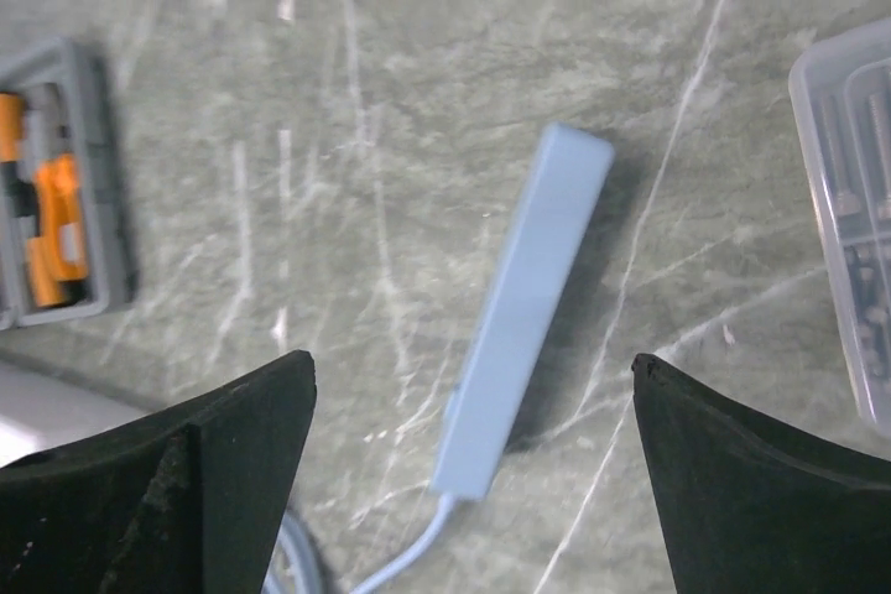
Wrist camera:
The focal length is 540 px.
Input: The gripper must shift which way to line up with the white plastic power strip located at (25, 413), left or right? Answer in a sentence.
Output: Horizontally, the white plastic power strip located at (25, 413) is offset from the gripper to the left.
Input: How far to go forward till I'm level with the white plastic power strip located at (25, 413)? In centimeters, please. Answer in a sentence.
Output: Along the gripper's pointing direction, the white plastic power strip located at (25, 413) lies ahead of the fingertips by 8.9 cm.
